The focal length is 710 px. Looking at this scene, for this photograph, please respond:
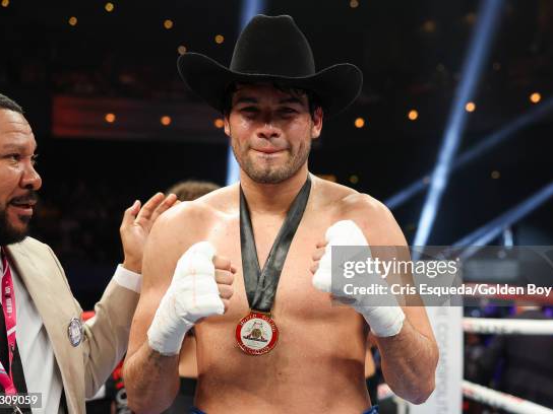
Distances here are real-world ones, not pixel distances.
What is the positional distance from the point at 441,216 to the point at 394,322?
9.77 metres

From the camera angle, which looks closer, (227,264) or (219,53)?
(227,264)

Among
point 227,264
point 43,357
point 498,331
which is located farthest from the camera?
point 498,331

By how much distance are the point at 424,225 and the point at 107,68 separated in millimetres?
5152

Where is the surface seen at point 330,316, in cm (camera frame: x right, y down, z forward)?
(13, 26, 169)

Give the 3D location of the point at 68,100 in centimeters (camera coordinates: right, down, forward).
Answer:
(-257, -131, 880)

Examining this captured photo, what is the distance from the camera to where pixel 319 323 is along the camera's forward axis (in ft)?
5.51

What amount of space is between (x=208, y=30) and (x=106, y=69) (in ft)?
4.87

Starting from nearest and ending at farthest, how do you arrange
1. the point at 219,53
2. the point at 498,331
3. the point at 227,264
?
the point at 227,264
the point at 498,331
the point at 219,53

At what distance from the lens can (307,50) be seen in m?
1.79

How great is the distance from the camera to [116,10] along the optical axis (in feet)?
31.0

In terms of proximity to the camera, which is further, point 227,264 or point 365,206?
point 365,206

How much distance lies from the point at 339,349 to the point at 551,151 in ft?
27.8

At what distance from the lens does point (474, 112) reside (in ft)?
31.2

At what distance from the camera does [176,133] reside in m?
9.58

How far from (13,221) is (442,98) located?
8.62m

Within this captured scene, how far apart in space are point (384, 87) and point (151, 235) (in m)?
8.83

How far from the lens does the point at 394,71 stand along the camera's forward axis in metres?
10.3

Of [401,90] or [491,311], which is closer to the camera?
[491,311]

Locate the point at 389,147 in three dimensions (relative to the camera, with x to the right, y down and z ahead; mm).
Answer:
(1669, -876, 10502)

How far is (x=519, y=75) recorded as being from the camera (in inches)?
381

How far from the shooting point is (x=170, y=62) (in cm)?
968

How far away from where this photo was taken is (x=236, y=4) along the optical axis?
31.6ft
